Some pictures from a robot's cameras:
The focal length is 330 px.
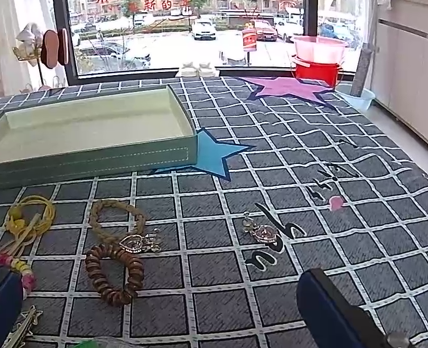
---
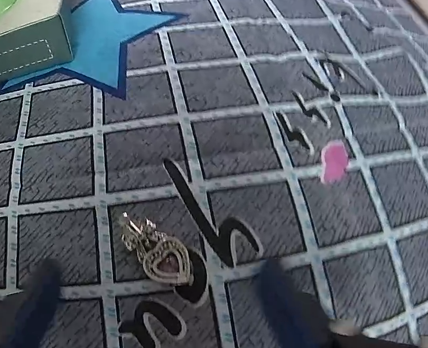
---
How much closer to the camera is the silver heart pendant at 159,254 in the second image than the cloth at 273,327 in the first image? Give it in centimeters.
6.9
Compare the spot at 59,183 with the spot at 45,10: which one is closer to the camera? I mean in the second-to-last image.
spot at 59,183
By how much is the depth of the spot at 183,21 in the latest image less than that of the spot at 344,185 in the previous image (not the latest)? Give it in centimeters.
13.3
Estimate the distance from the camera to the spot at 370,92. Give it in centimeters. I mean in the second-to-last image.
210.4
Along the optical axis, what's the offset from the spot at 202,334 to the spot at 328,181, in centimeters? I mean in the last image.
3.6
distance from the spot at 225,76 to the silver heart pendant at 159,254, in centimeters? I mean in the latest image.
10.5
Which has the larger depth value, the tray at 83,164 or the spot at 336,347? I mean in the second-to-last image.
tray at 83,164
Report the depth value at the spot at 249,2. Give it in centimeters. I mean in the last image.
21.9
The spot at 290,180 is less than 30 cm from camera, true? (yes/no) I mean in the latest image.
Yes
